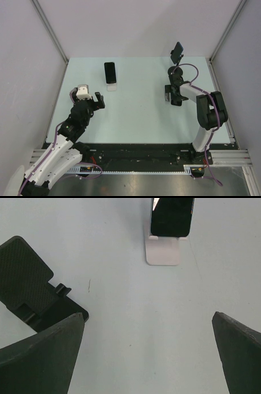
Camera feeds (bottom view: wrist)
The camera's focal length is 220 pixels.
1. Would the black folding stand @ <17, 281> remain out ahead of the end effector after it moves 6 in forward?
A) Yes
B) No
B)
2. What's the lateral misalignment of the black folding stand @ <17, 281> relative to the jaws?
A) left by 6 in
B) right by 6 in
A)
